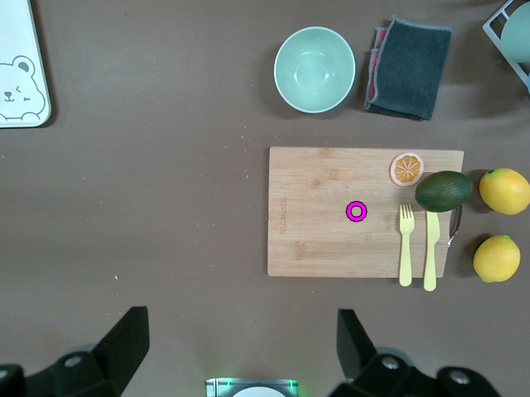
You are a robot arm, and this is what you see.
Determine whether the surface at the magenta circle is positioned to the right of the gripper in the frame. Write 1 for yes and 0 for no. 1
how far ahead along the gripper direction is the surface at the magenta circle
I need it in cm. Approximately 39.7 centimeters
